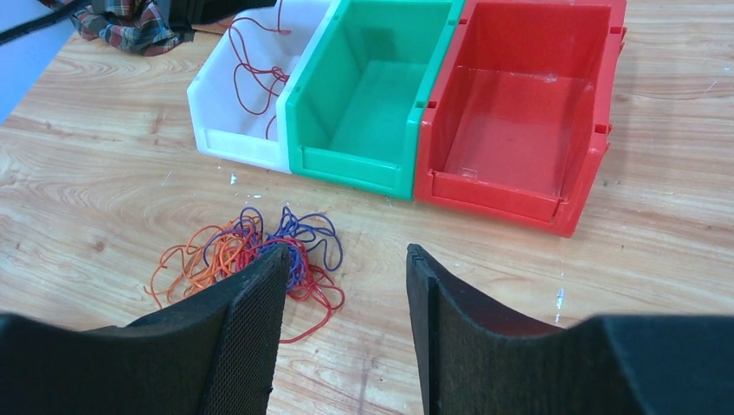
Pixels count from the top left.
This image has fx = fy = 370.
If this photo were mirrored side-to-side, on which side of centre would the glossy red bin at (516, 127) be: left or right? left
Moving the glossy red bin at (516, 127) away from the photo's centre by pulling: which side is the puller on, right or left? right
